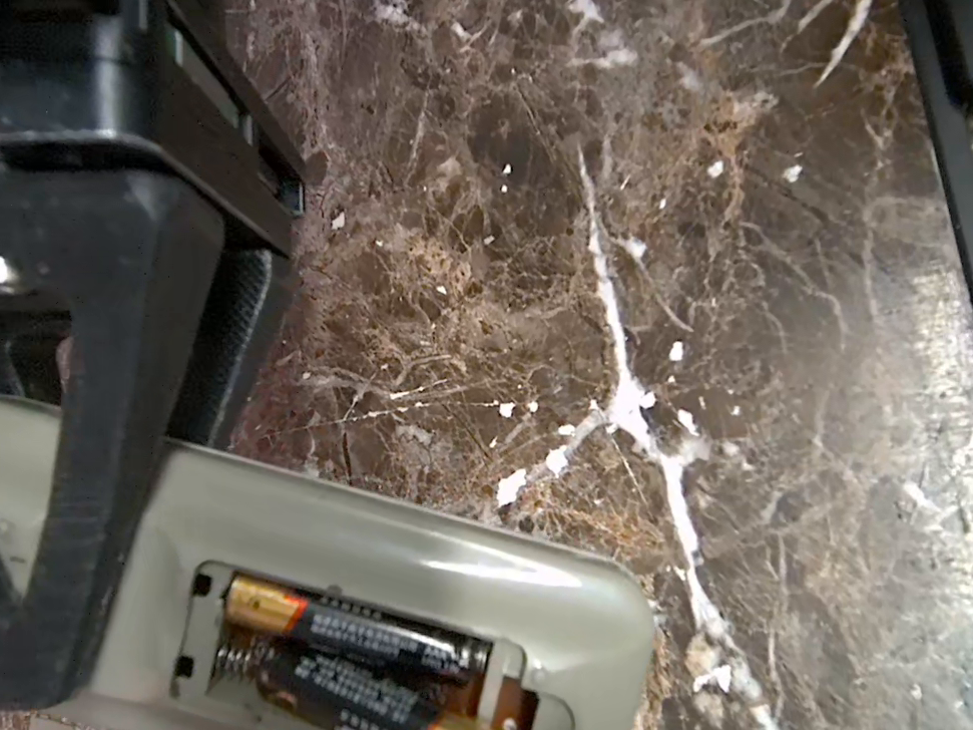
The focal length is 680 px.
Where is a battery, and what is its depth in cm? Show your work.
Pixel: (337, 627)
Edges: (226, 598), (485, 669)
Size in the image = sqrt((485 - 226)^2 + (669 - 598)^2) = 269 px
Actual size ≈ 4.4 cm
Depth = focal length * actual size / size in the image = 680 * 4.4 / 269 = 11.1 cm
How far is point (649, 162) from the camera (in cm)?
26.3
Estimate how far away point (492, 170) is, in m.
0.284
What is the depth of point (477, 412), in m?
0.267
